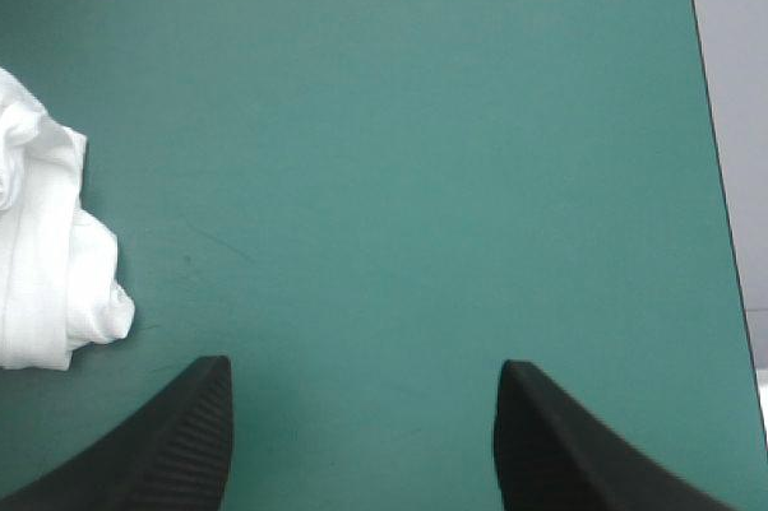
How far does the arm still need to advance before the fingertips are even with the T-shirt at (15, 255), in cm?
17.8 cm
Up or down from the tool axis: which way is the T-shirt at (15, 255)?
down
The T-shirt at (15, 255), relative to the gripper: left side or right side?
left
